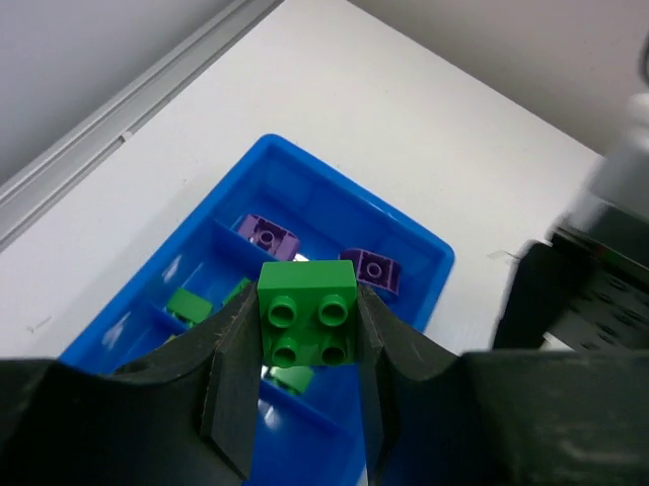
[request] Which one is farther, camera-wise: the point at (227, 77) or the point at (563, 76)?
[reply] The point at (563, 76)
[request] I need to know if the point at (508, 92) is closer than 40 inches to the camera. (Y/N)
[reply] Y
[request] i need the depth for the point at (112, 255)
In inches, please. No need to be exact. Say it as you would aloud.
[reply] Fourteen inches
